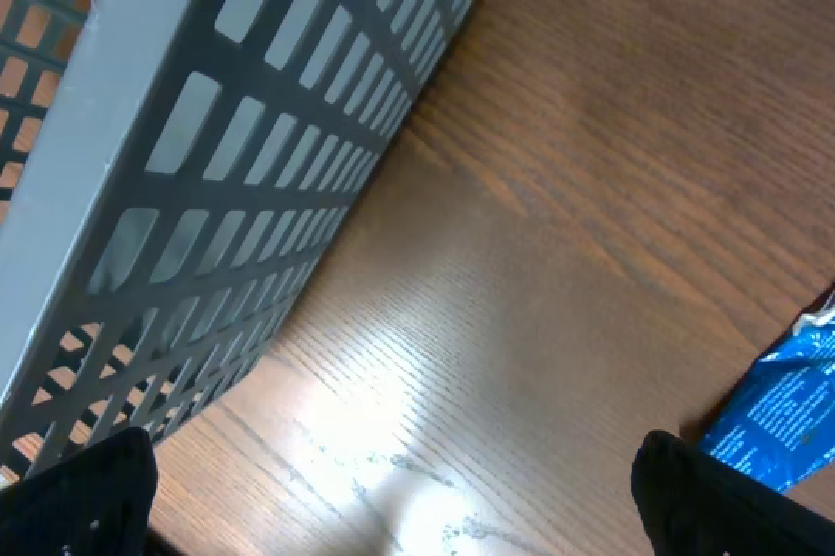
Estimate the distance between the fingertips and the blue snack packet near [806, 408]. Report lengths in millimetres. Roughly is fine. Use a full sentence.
From the fingertips, the distance to the blue snack packet near [806, 408] comes to 293 mm.
